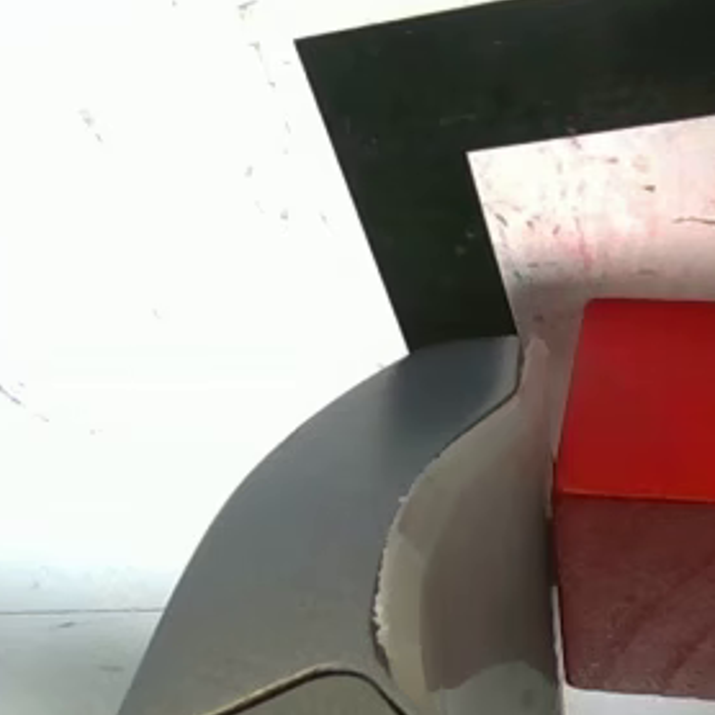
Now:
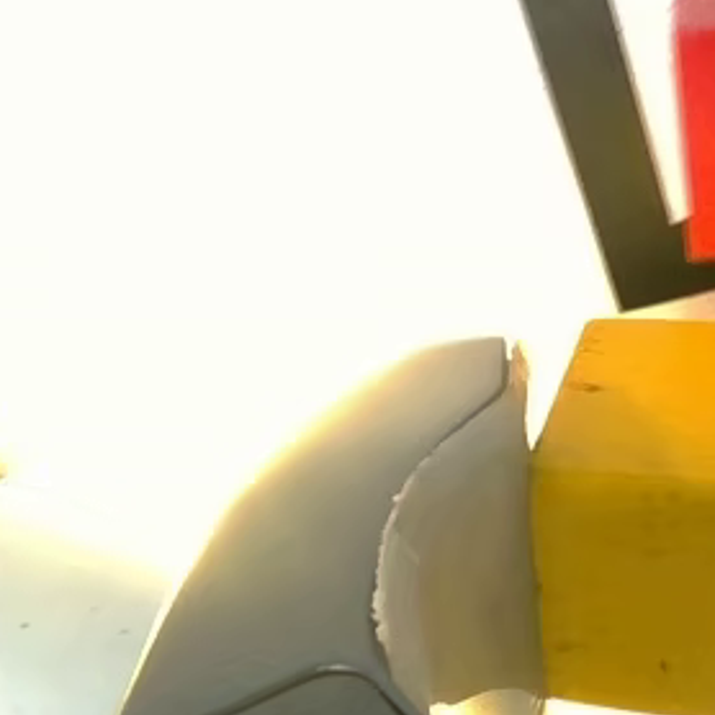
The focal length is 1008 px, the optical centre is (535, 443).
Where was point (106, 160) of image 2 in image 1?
out of view
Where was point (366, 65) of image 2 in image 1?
[178, 311]
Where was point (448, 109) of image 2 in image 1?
[288, 371]
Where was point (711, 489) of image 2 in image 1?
moved
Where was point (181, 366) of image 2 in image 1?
out of view
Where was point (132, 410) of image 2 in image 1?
out of view
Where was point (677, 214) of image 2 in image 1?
hidden
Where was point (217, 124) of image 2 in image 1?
out of view
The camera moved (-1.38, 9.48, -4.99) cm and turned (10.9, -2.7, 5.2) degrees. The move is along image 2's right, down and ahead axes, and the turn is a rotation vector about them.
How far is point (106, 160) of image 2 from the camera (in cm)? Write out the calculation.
Match in image 1: out of view, so can't triangulate
Depth by eye ≈ 23.1 cm
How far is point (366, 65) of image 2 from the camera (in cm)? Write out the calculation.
Match in image 1: (178, 311)
Lens distortion: small
With the camera's turn undone = (178, 311) rotated by (-10.9, 2.7, -5.2) degrees = (230, 534)
Shift in y = 534 − 65 = 469 px
Pixels from centre = 534 − 443 = 91 px
Depth = (focal length × move down − pixels from centre × move ahead) ÷ shift = (1008 × 9.48 − 91 × (-4.99)) ÷ 469 = (9555.84 − (-454.09)) ÷ 469 = 10009.93 ÷ 469 = 21.3 cm
